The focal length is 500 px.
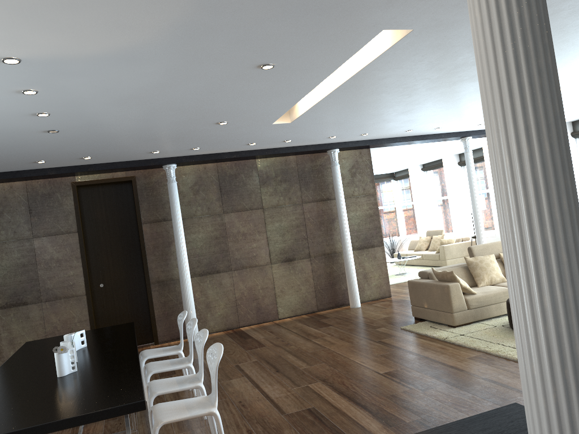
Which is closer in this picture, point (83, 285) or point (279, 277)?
point (83, 285)

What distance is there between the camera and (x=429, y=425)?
375 cm

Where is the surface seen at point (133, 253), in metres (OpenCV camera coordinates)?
(-2.63, 0.61, 8.43)

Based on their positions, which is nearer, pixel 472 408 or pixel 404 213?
pixel 472 408

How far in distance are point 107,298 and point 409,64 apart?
6.09 metres

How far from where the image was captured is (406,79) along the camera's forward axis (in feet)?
17.5

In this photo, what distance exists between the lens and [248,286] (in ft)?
28.8

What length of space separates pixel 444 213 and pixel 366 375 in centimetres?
1121

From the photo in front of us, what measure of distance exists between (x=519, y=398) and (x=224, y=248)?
561 cm

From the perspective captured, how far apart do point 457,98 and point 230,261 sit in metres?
4.51

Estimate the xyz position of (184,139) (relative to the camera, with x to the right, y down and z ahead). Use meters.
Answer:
(-1.43, -1.05, 6.85)

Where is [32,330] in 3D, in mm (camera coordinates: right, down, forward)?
(-3933, 1735, 7675)

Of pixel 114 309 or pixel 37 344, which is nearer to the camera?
pixel 37 344

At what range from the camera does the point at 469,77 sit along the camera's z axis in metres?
5.61

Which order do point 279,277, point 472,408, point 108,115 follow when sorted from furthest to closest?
point 279,277 > point 108,115 > point 472,408

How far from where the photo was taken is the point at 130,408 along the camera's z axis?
2926 millimetres

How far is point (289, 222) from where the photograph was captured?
9.09 m

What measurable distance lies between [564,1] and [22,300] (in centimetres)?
782

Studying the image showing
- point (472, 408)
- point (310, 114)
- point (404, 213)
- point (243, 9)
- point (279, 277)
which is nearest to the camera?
point (243, 9)

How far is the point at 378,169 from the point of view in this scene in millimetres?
15616

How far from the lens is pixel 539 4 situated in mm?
1071

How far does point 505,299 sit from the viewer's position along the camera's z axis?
22.1 ft

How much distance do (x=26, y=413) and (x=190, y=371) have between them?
195 centimetres
